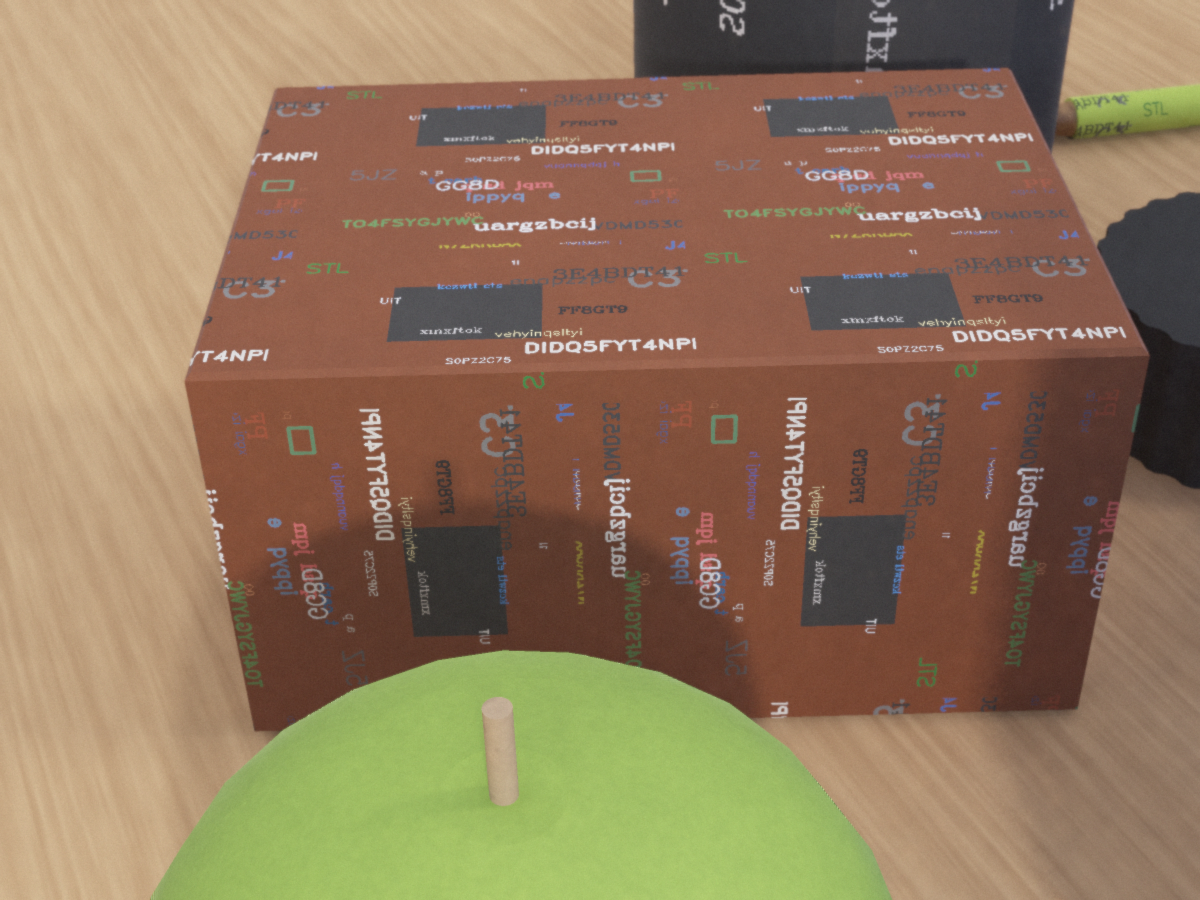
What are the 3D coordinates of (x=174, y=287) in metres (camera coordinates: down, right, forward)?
(-0.032, -0.085, 0.345)

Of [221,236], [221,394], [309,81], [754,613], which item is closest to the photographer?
[221,394]

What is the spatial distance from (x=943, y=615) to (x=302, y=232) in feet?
0.334

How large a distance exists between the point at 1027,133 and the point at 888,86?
0.082 feet

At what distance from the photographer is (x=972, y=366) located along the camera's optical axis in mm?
211

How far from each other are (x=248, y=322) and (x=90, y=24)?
267mm

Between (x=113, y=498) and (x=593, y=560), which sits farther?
(x=113, y=498)

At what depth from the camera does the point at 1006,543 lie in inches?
8.96

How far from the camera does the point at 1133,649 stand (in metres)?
0.257

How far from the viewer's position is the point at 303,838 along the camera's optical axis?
0.476ft

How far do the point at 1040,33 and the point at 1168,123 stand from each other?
0.092 metres

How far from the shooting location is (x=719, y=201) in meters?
0.241

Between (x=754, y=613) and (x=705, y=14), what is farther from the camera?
(x=705, y=14)

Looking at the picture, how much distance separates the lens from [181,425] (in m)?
0.308

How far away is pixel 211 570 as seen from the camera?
27.6 centimetres

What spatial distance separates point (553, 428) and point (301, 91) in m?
0.089

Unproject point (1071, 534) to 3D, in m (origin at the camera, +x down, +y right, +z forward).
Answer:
(0.011, 0.062, 0.227)

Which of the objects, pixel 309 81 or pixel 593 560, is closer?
pixel 593 560

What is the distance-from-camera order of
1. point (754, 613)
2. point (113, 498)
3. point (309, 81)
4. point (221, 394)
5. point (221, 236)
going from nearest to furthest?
1. point (221, 394)
2. point (754, 613)
3. point (113, 498)
4. point (221, 236)
5. point (309, 81)

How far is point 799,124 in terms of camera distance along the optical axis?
0.852 feet

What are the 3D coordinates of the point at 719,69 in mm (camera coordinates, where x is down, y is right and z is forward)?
(-68, 21, 310)

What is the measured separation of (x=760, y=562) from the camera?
9.01 inches

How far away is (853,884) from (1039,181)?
4.96 inches
